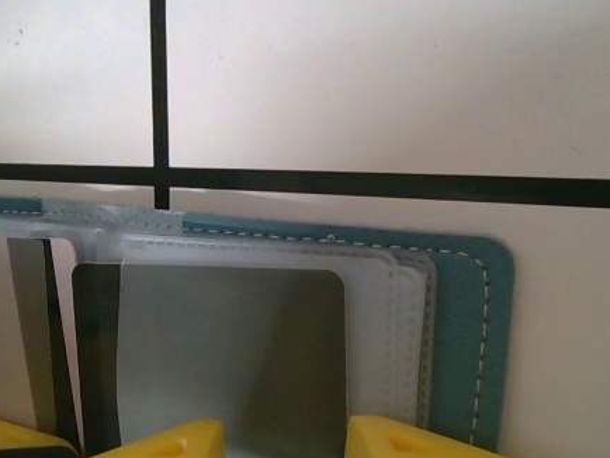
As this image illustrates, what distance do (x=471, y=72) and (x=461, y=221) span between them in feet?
0.073

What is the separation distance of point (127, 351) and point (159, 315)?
1.3cm

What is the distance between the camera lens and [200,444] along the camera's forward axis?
7.7 cm

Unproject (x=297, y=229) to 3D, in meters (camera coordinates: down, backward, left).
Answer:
(0.000, -0.099, 0.001)

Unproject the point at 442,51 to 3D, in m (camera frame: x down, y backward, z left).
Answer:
(-0.027, -0.085, -0.021)

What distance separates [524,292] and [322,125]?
42 mm

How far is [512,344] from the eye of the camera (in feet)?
0.281

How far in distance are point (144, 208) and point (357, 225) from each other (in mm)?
47

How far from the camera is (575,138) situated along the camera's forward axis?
79mm

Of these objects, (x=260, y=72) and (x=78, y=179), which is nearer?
(x=260, y=72)

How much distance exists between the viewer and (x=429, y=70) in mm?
86

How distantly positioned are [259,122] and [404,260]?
36mm

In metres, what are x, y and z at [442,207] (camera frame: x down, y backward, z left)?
(-0.003, -0.088, -0.021)

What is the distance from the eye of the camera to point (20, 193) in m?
0.130

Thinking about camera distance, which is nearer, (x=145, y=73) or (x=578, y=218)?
(x=578, y=218)

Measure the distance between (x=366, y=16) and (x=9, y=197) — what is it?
9.6cm

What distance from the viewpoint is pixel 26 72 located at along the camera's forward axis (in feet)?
0.408

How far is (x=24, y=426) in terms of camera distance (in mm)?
130

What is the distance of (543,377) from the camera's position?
8.4cm

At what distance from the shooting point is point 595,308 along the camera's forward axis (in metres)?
0.080

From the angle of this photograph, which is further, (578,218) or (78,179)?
(78,179)
